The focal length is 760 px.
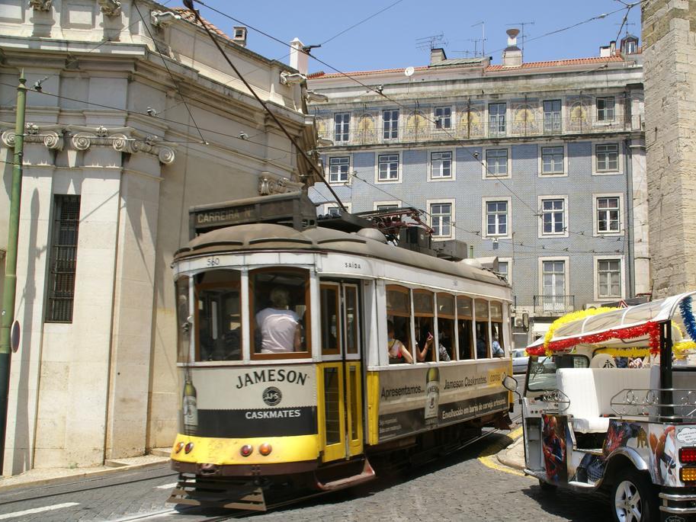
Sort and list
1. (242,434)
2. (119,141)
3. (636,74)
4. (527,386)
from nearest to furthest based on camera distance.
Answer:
1. (242,434)
2. (527,386)
3. (119,141)
4. (636,74)

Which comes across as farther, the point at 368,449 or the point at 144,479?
the point at 144,479

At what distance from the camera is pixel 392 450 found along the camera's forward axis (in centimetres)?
964

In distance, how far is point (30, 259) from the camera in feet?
43.5

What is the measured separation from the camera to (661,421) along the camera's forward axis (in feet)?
21.3

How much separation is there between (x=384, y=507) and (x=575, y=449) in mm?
2124

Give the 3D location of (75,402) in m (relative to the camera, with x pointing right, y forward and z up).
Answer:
(-4.65, 12.94, -2.42)

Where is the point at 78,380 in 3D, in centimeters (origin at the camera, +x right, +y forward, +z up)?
(-463, 1302, -206)

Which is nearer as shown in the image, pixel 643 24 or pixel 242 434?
pixel 242 434

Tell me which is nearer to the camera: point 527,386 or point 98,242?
point 527,386

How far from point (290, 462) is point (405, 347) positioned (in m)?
2.62

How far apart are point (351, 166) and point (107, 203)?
27922 mm

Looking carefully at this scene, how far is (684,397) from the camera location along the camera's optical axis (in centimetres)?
736

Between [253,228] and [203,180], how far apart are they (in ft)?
23.3

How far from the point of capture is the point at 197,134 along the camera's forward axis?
15.3m

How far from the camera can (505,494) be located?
9.09 metres

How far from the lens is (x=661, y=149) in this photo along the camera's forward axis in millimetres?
18031

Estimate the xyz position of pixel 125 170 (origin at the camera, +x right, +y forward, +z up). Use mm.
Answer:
(-4009, 13646, 1634)

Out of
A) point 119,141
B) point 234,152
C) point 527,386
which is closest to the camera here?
point 527,386

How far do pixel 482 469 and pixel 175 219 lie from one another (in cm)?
752

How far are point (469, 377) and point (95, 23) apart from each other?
30.2 ft

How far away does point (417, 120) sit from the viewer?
40160 mm

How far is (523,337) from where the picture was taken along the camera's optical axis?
37931 millimetres
